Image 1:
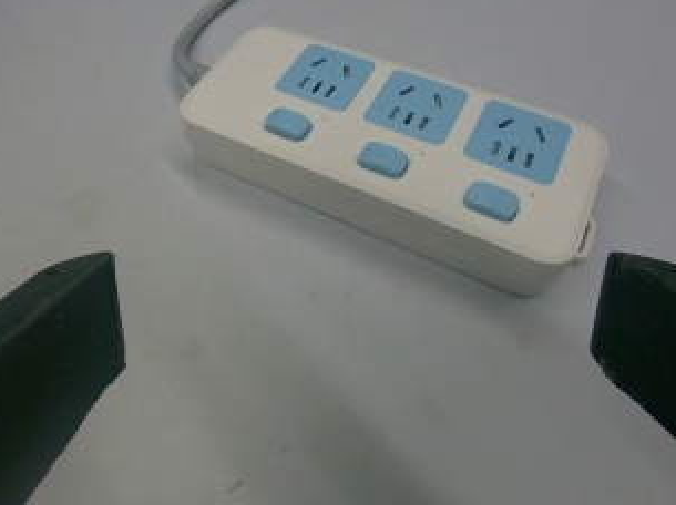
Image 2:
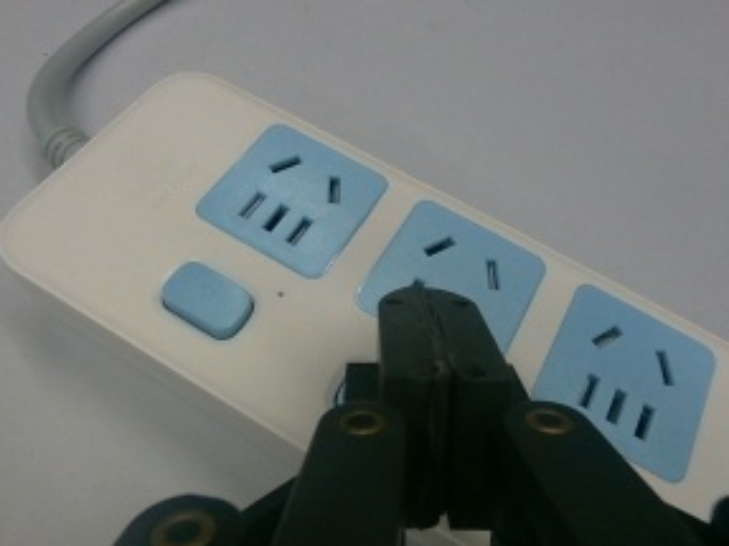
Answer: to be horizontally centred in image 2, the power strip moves right.
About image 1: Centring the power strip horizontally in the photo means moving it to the left.
